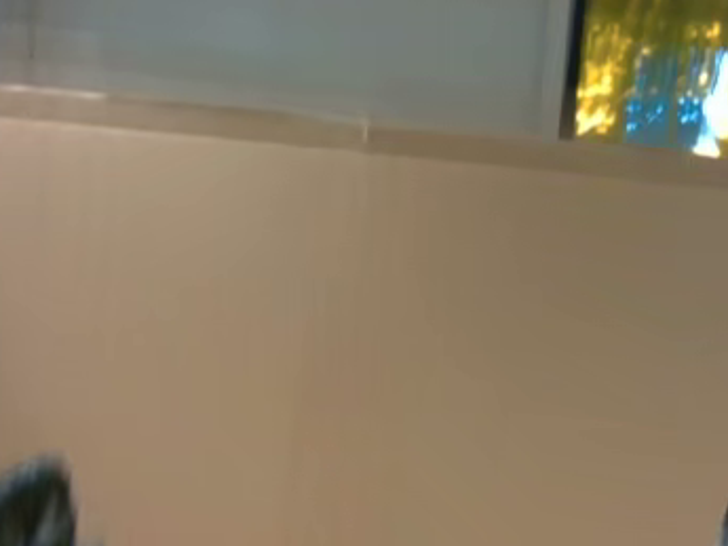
Seen from the camera, which is farther off, the spot at [602, 435] or the spot at [488, 70]?
=> spot at [488, 70]
What's the distance from my viewpoint to the spot at [197, 182], in meters? Just the number.
=> 0.72
How far away from the viewer does the spot at [522, 3] sit, in meters? Just the number.
=> 2.14
For this photo, is the spot at [117, 287] or the spot at [311, 53] closer to the camera?
=> spot at [117, 287]
